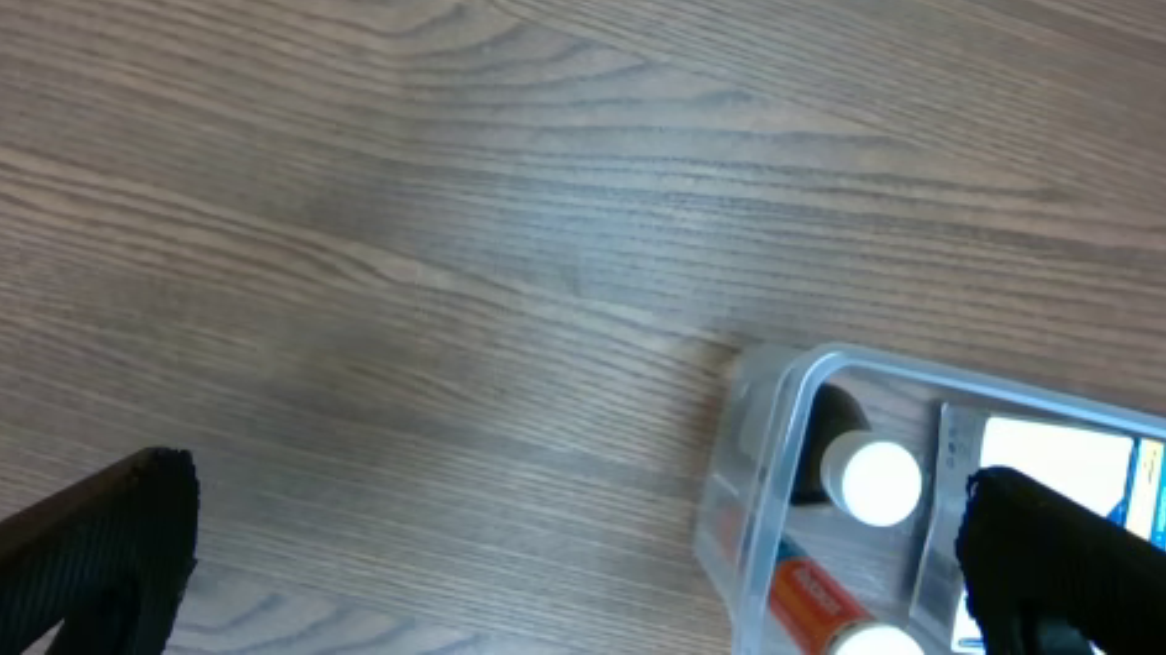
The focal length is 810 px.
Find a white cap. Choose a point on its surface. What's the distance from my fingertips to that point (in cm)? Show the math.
Where the fingertips would meet: pixel (569, 496), depth ≈ 9.5 cm
White cap: pixel (873, 478), depth ≈ 28.0 cm
Forward = object depth - fingertip depth = 28.0 - 9.5 = 18.5 cm
Right of the fingertips ≈ 10.5 cm
Down from the fingertips ≈ 5.9 cm
Total distance = √(forward² + right² + down²) = √(18.5² + 10.5² + 5.9²) = 22.1 cm
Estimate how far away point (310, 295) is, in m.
0.365
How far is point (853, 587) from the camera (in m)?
0.399
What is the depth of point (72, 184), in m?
0.351
